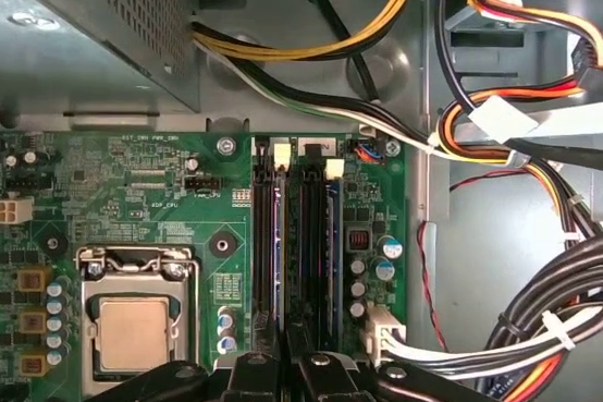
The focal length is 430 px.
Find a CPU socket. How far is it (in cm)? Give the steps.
Location: (139, 291)
Endpoints: (82, 321), (198, 316)
Apparent span = √((198 − 82)² + (321 − 316)²) = 116 px
True span ≈ 5.0 cm
Depth = focal length × true span ÷ apparent span = 430 × 5.0 ÷ 116 = 18.5 cm
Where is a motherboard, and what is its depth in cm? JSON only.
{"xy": [78, 260], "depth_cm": 18.4}
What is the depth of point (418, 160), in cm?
19.6
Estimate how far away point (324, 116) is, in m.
0.188
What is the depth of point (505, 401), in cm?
13.9
